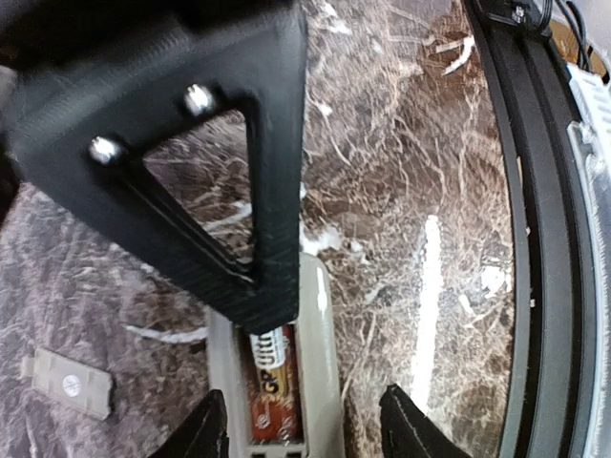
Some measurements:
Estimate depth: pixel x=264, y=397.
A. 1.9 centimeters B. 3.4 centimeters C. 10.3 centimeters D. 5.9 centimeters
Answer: C.
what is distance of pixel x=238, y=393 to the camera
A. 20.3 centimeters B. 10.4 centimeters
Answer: B.
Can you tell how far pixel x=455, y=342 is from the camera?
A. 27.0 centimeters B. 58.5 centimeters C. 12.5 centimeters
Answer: C.
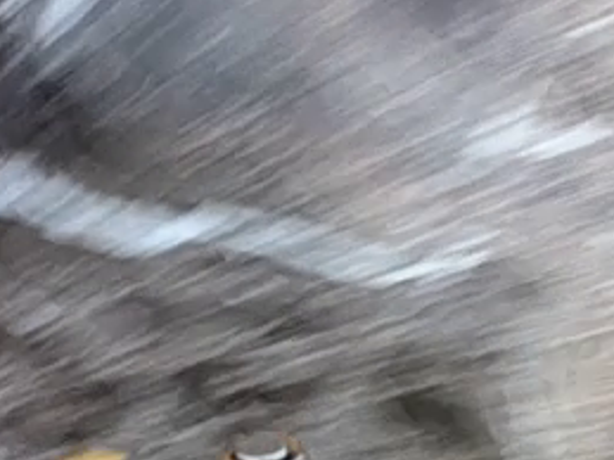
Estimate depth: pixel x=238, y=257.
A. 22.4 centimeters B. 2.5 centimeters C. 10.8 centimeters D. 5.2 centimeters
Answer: A.
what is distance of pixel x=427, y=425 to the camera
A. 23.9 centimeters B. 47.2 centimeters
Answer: A.
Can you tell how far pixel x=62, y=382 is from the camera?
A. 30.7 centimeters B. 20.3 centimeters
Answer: B.
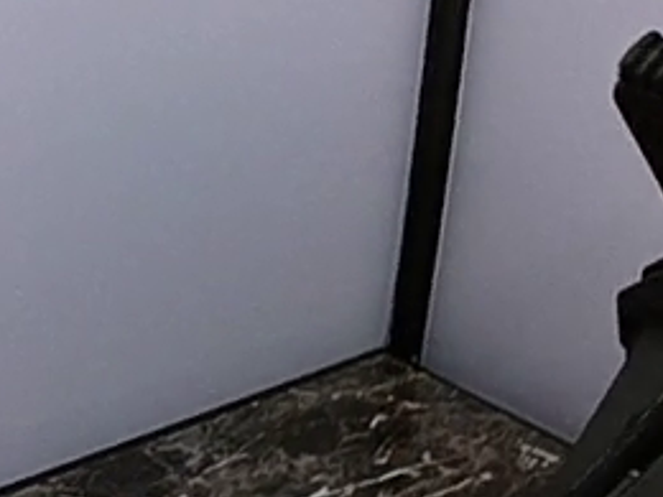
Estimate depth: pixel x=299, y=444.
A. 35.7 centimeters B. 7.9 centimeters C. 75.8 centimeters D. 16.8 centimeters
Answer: C.
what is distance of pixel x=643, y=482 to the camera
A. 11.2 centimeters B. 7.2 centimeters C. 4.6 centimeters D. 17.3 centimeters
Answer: D.
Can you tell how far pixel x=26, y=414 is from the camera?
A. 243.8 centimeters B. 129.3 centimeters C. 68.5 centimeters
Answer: C.
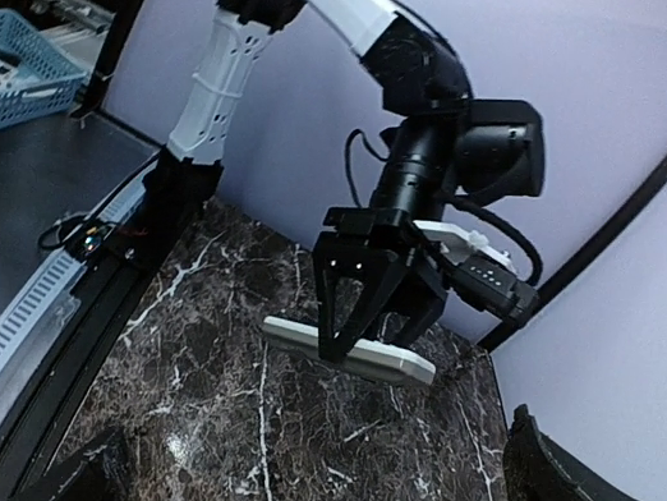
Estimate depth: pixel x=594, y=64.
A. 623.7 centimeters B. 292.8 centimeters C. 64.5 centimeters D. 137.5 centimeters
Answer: C.
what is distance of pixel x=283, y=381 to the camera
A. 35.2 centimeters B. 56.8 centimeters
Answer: B.
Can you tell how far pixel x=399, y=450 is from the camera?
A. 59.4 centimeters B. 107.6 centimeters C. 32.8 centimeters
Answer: A.
